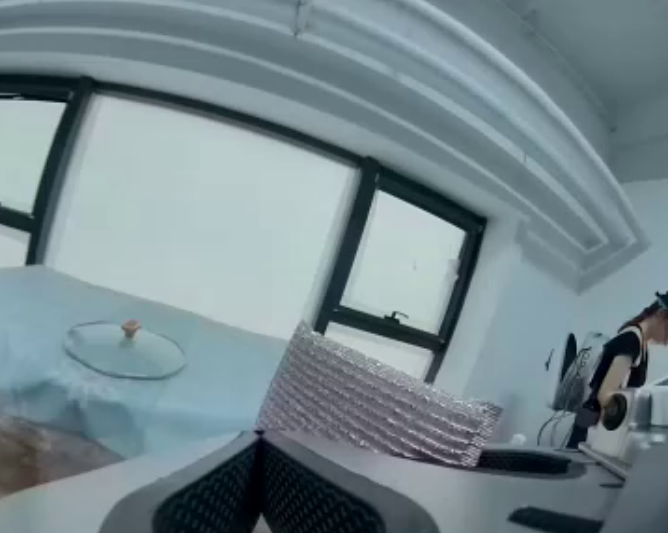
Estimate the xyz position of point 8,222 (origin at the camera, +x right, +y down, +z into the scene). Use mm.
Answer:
(-1841, -320, 968)

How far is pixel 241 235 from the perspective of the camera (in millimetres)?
1484

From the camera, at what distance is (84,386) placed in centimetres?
34.5

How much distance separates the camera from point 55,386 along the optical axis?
31.5 centimetres

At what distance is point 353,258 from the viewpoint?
1.612 m

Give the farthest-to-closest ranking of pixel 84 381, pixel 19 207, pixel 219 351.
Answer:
pixel 19 207, pixel 219 351, pixel 84 381

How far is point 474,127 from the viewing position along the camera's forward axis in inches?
55.62

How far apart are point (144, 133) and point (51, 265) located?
95.7 centimetres

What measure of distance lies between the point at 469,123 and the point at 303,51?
2.905 feet

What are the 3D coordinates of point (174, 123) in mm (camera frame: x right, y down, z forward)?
(-841, -826, 1336)

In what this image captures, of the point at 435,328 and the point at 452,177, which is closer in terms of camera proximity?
the point at 452,177

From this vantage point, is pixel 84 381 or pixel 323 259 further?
pixel 323 259

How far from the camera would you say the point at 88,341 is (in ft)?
1.595

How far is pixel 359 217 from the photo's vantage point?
1618mm

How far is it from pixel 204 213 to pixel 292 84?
2.585 ft

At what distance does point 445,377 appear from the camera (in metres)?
1.765

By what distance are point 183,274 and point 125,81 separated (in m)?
1.153

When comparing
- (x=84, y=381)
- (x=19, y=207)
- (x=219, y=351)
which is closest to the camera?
(x=84, y=381)

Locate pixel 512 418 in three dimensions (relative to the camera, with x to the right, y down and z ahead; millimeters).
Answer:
(1053, 819, 1435)

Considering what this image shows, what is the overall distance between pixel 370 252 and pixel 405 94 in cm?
87.1

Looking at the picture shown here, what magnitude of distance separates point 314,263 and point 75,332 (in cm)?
125.3

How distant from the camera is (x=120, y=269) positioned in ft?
4.158

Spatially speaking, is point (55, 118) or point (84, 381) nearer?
point (84, 381)
